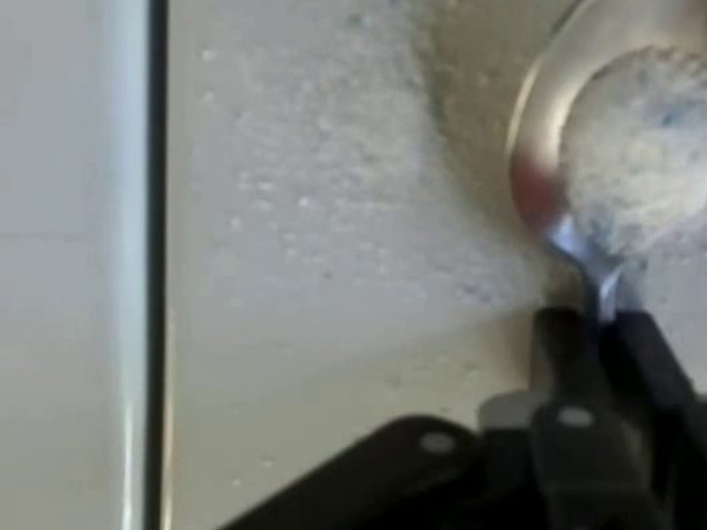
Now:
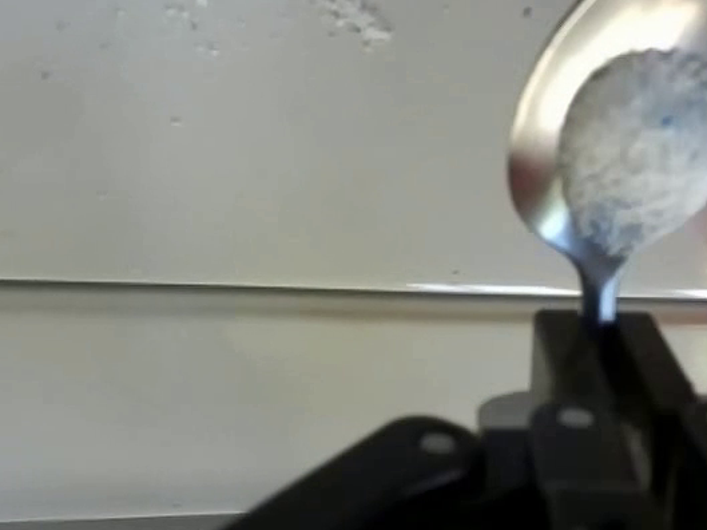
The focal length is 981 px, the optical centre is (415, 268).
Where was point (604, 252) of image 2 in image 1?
moved
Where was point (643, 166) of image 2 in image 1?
moved
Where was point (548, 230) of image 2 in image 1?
moved
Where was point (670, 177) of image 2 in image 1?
moved
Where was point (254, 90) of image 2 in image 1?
hidden
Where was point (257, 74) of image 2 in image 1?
hidden
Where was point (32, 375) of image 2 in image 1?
out of view
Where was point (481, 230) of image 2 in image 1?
out of view
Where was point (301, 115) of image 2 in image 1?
hidden
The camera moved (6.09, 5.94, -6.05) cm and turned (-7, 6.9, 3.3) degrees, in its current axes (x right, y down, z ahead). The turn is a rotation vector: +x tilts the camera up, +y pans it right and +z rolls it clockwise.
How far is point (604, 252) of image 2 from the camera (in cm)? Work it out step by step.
Match in image 1: it moved, so can't triangulate
Depth ≈ 16.0 cm
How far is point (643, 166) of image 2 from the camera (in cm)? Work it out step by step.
Match in image 1: it moved, so can't triangulate
Depth ≈ 14.9 cm
